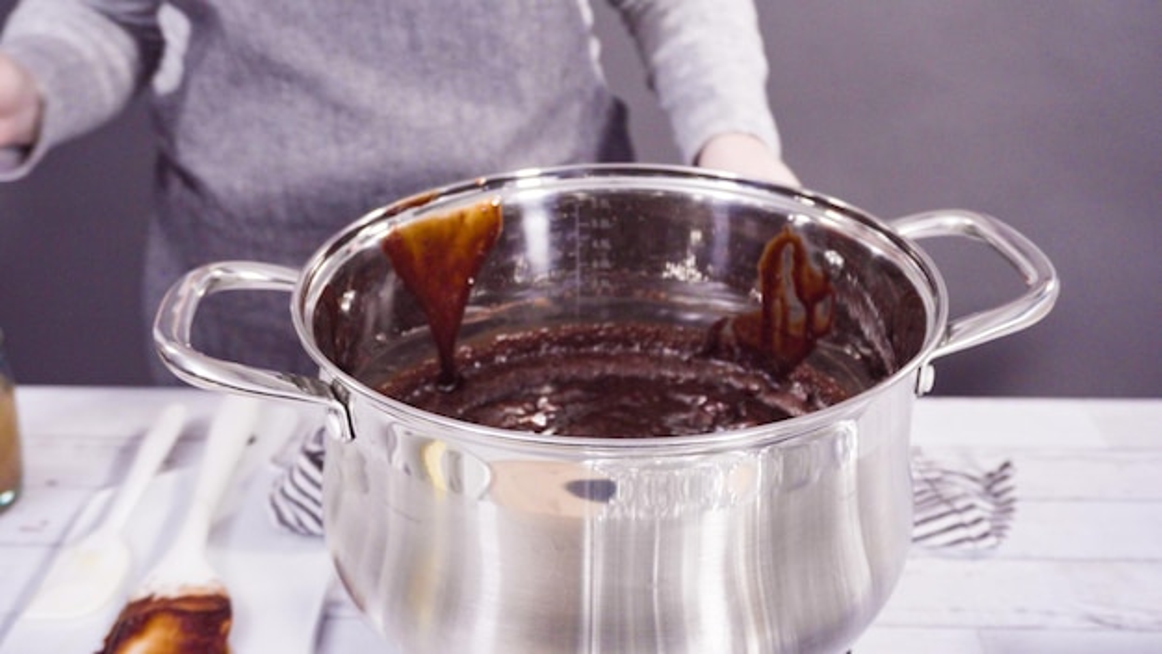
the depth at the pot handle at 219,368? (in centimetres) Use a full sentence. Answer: The depth of the pot handle at 219,368 is 64.8 centimetres.
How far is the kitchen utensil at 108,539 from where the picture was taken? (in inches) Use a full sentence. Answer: Measured from the camera, the kitchen utensil at 108,539 is 32.3 inches away.
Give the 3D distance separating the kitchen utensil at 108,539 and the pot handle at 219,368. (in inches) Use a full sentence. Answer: Measured point to point, the kitchen utensil at 108,539 and the pot handle at 219,368 are 8.2 inches apart.
